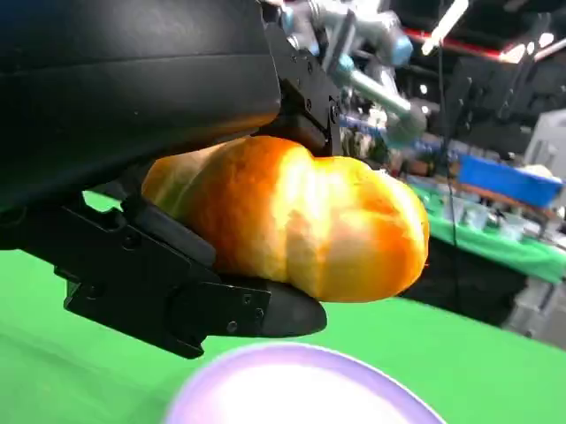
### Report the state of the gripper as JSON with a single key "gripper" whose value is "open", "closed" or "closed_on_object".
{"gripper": "closed_on_object"}

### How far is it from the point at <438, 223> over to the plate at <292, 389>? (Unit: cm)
69.9 cm

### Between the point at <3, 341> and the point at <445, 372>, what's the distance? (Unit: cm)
39.0 cm

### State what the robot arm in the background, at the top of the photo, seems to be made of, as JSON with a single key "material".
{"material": "metal"}

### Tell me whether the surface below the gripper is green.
Yes, it's green.

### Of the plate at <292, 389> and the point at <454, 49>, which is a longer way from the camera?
the point at <454, 49>

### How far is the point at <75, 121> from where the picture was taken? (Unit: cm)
5.5 cm

